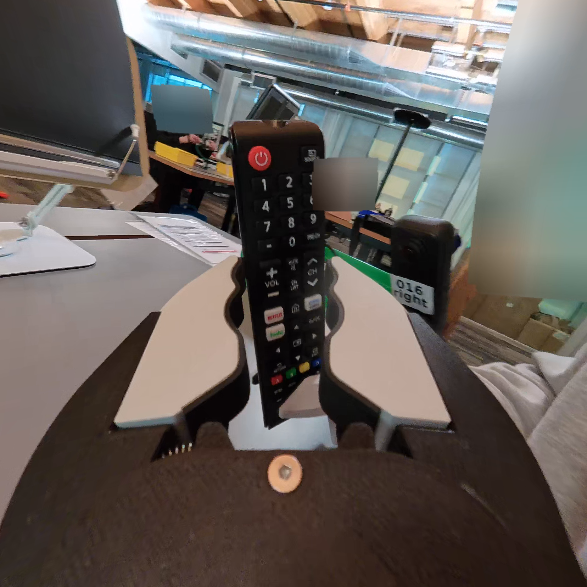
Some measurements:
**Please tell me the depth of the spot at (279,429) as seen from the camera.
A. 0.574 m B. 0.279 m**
B. 0.279 m

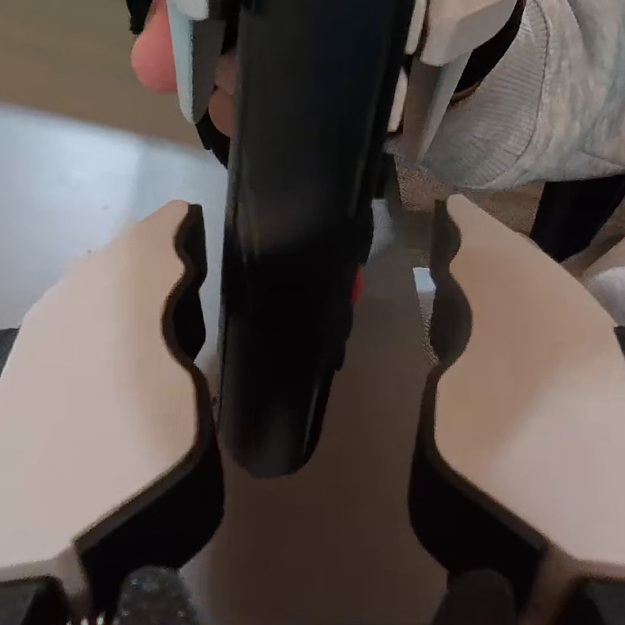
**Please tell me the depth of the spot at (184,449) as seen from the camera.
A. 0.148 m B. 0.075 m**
B. 0.075 m

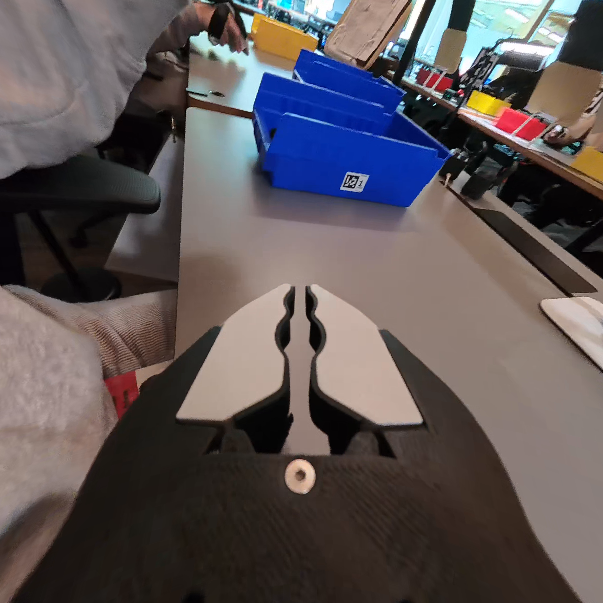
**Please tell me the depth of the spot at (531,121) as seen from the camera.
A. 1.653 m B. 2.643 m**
A. 1.653 m

